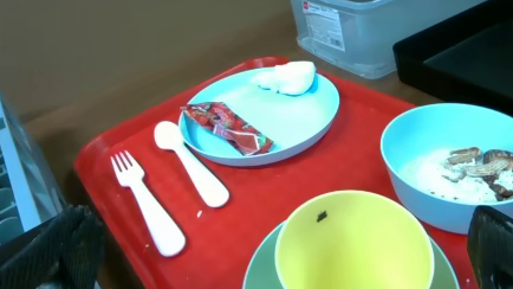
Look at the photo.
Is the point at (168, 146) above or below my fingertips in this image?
The point at (168, 146) appears above the fingertips in the image.
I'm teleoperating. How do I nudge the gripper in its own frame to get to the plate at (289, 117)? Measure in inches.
Go 0.1 inches right, 5.9 inches down and 12.3 inches forward.
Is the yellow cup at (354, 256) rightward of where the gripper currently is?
Yes
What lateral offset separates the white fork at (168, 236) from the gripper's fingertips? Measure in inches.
Something like 3.8 inches left.
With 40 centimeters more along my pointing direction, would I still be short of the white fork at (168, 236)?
No
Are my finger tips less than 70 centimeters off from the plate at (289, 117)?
Yes
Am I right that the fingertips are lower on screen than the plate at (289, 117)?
Yes.
